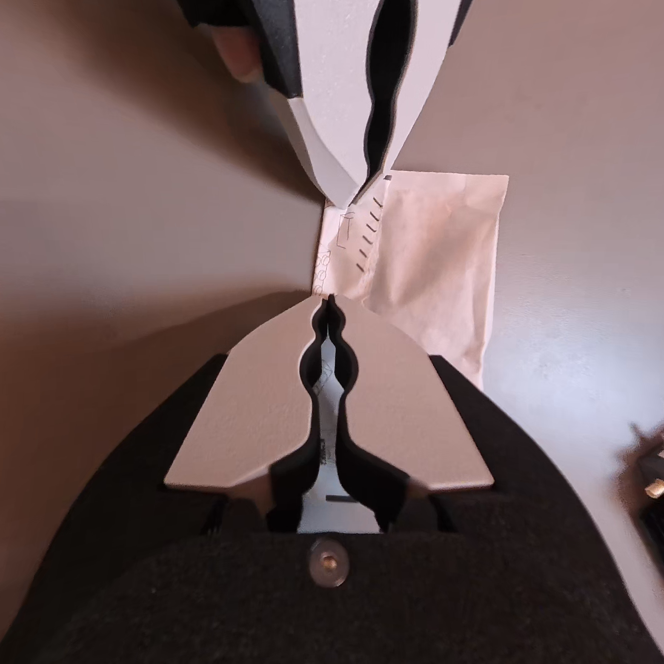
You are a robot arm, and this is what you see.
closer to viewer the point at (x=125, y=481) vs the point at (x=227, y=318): The point at (x=125, y=481)
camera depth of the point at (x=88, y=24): 5 in
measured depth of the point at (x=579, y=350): 7 in
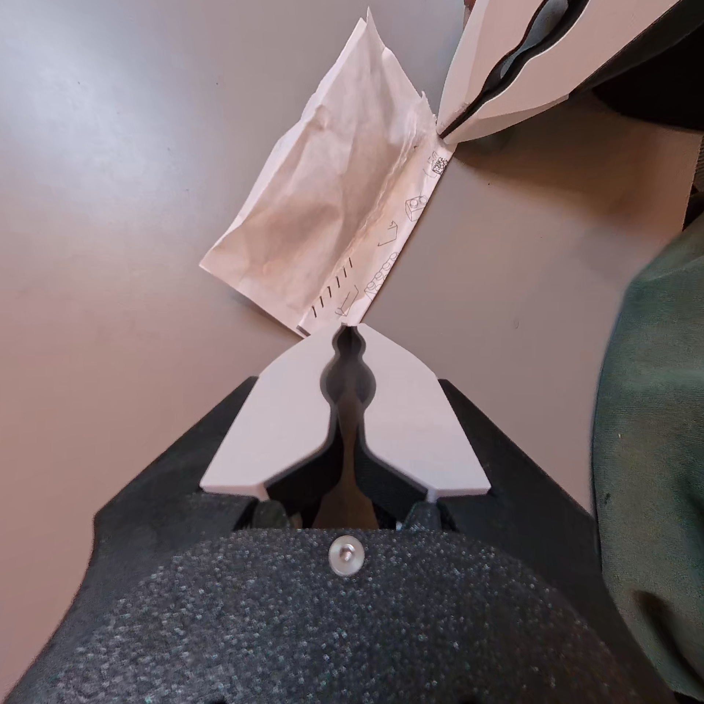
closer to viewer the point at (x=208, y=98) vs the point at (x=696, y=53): The point at (x=208, y=98)
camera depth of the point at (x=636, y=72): 7 in
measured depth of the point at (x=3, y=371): 4 in
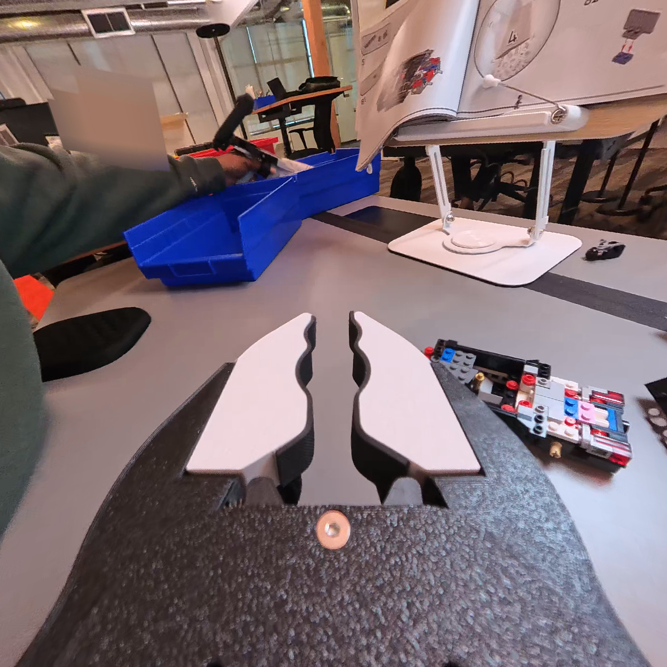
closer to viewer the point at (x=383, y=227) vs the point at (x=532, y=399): The point at (x=532, y=399)
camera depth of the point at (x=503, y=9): 10 in
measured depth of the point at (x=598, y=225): 74 in
